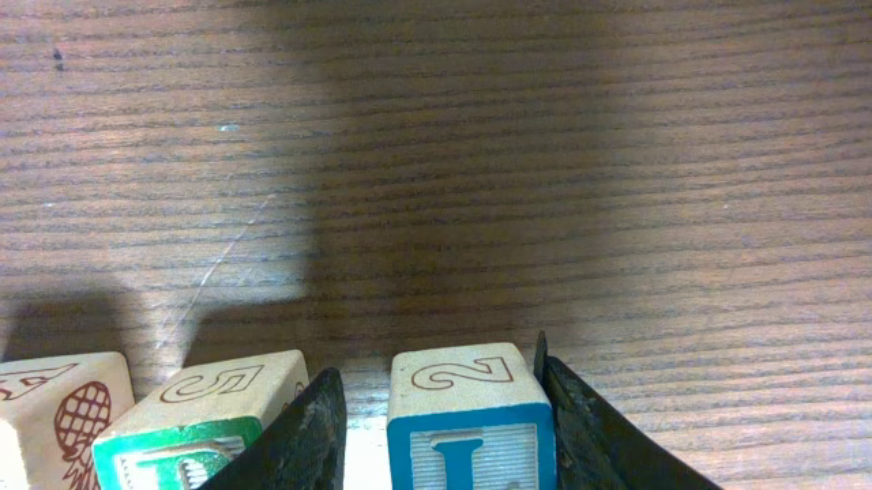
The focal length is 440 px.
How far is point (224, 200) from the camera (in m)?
0.098
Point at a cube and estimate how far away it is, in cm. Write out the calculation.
Pixel: (470, 422)
Opposite edges: (388, 416), (551, 416)
Span in pixels = 551 - 388 = 163 px
True span ≈ 2.8 cm
Depth = focal length * true span / span in pixels = 440 * 2.8 / 163 = 7.6 cm
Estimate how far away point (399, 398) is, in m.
0.079
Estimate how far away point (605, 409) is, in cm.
7.2
